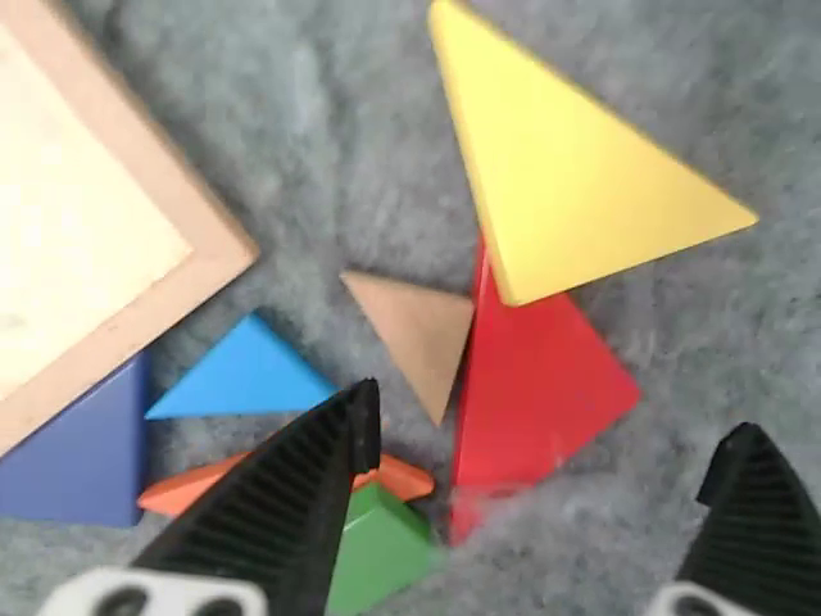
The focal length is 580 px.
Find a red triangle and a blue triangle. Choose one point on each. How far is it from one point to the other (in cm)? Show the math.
Red triangle: at (533, 386), depth ≈ 15.5 cm
Blue triangle: at (245, 372), depth ≈ 14.3 cm
Gap in the image plane ≈ 7.3 cm
Depth gap = 15.5 − 14.3 = 1.2 cm
Distance = √(gap in the image plane² + depth gap²) = √(7.3² + 1.2²) = 7.4 cm
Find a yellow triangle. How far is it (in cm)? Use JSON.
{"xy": [565, 180], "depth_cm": 13.8}
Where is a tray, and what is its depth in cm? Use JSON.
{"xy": [194, 218], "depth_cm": 13.2}
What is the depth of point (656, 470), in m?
0.173
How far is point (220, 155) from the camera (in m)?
0.137
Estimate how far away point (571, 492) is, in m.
0.172
